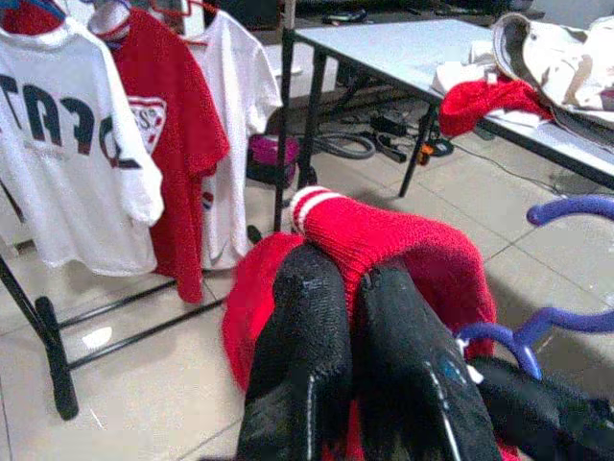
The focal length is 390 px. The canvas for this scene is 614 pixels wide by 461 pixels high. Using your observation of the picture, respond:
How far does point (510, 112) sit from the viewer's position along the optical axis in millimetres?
649

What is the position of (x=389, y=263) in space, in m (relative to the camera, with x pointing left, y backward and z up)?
(-0.015, -0.075, -0.006)

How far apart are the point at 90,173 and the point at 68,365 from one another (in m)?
0.543

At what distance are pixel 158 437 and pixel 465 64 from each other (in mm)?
1057

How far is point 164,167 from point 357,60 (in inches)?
17.98

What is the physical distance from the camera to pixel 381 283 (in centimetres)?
7.1

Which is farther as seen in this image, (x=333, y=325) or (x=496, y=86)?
(x=496, y=86)

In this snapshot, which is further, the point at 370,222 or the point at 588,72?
the point at 588,72

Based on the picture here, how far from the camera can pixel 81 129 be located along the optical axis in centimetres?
62.2

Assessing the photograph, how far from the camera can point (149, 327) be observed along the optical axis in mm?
1057

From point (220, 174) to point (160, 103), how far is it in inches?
8.64

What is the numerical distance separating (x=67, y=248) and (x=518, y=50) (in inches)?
39.05

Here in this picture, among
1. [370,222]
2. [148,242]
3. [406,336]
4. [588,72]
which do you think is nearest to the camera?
[406,336]

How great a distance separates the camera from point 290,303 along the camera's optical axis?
0.068 m

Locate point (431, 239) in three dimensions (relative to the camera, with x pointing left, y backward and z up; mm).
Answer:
(-27, -85, -2)

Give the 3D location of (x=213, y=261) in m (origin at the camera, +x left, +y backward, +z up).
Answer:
(0.251, -1.016, -0.083)

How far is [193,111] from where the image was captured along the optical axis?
2.207 feet

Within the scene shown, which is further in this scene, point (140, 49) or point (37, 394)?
point (37, 394)

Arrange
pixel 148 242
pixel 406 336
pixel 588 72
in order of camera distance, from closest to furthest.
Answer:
pixel 406 336 → pixel 588 72 → pixel 148 242

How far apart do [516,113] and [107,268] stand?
86.5 centimetres

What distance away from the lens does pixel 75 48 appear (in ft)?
1.787

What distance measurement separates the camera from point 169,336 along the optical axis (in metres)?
1.043

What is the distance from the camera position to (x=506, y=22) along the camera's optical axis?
73.3 cm
